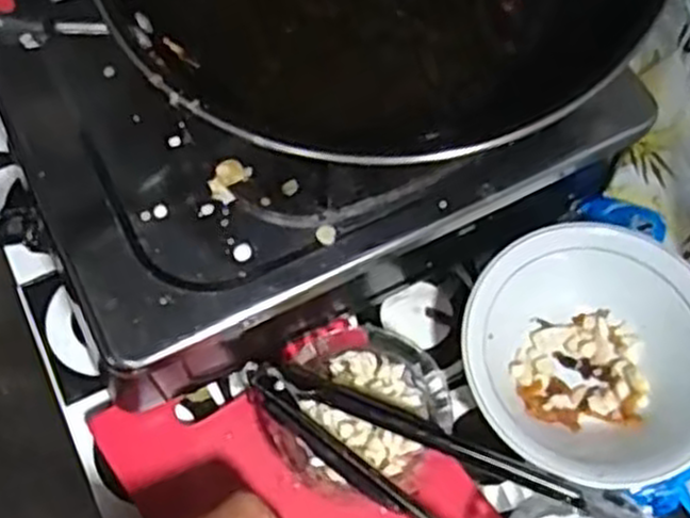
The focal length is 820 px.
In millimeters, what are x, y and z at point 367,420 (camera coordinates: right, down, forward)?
(14, 96, 488)

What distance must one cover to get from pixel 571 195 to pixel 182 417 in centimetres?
31.3

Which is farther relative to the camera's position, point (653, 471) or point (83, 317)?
point (83, 317)

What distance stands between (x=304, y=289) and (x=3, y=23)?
0.206 m

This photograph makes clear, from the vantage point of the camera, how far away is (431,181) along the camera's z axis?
49.3cm

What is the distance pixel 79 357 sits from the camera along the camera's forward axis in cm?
56.7

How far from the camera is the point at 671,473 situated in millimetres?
485

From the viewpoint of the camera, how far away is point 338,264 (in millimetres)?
471

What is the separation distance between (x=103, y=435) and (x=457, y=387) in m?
0.238

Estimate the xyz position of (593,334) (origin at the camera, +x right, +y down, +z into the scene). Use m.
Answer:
(0.171, 0.051, 0.559)

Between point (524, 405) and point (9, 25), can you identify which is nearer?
point (9, 25)

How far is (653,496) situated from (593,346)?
0.105 meters

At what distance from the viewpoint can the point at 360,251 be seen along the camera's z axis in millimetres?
476

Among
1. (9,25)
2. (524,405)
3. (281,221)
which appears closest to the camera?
(9,25)

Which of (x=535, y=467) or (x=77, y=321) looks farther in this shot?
(x=77, y=321)

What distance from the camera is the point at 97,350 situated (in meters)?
0.576

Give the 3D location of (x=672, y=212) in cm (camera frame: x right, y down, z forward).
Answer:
(24.8, -3.5, 61.6)

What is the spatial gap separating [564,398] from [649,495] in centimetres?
8.0

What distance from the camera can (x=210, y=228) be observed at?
482 mm

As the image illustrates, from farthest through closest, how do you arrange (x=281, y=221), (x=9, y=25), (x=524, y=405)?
1. (x=524, y=405)
2. (x=281, y=221)
3. (x=9, y=25)

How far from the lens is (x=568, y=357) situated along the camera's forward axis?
1.829 ft

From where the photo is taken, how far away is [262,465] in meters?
0.530

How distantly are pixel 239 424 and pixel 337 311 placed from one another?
0.321 ft
